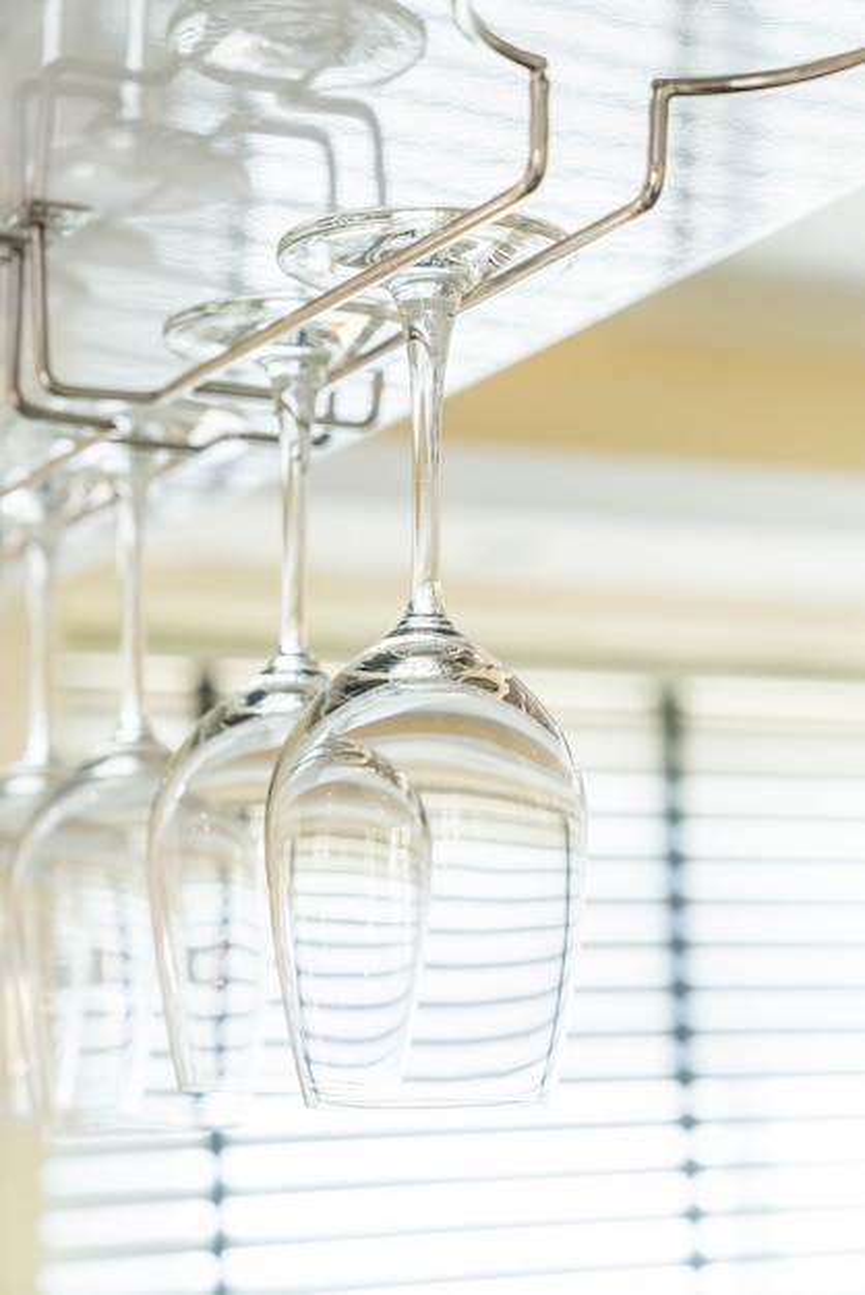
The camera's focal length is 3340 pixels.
Operator: To pick up the wine glass seen at 441,758, how wide is it across? A rough figure will do.
Robot: 7 cm.
Operator: Measure the wine glass seen at 441,758 for me, longest side. A rough figure will do.
Robot: 21 cm.
Operator: Give me the depth of the glass stem seen at 427,416. A rough figure will do.
Robot: 84 cm.
Operator: What's the depth of the wine glass seen at 441,758 in this frame? A rough figure will do.
Robot: 78 cm.
Operator: What's the overall length of the glass stem seen at 427,416? A rough figure will do.
Robot: 9 cm.
